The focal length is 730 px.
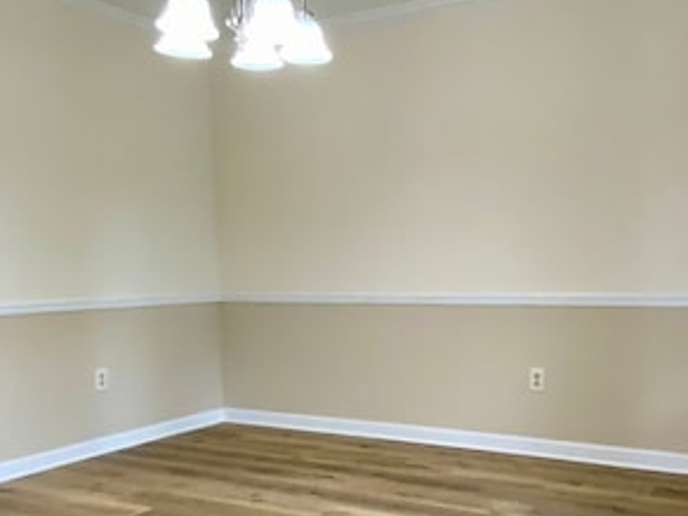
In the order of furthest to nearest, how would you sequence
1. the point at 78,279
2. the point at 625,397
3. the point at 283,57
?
the point at 78,279 → the point at 625,397 → the point at 283,57

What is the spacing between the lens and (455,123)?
4.14 meters

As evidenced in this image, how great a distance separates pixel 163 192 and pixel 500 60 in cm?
218

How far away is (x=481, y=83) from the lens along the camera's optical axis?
13.3 feet

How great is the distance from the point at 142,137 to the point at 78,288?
1.00 metres

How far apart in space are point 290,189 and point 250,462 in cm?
174

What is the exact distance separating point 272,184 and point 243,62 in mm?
2290

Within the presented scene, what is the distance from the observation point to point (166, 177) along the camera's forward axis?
4.73m

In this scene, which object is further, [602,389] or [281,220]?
[281,220]

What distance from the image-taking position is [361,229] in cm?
448

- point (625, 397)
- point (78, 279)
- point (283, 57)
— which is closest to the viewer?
point (283, 57)

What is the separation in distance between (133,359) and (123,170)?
1.11 metres

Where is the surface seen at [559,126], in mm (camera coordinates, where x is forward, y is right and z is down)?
(3807, 1129, -674)

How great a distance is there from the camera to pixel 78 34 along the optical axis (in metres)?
4.26

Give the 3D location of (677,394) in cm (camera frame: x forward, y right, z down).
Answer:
(346, 165, 68)

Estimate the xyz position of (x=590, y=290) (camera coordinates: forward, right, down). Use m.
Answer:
(3.71, 1.28, 0.18)

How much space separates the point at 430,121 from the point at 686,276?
5.40 feet

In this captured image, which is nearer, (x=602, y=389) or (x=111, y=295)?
(x=602, y=389)

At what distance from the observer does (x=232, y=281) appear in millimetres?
5042

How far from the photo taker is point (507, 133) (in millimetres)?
3966

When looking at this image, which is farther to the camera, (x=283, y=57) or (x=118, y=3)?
(x=118, y=3)

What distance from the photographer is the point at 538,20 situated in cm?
389

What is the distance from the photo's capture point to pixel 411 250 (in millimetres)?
4297
